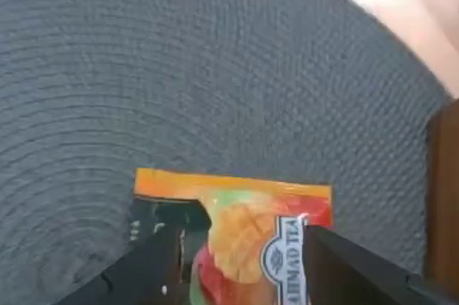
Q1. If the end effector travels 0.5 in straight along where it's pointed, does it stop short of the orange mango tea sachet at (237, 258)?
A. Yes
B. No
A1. A

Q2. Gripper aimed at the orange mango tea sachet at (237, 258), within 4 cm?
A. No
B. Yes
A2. B

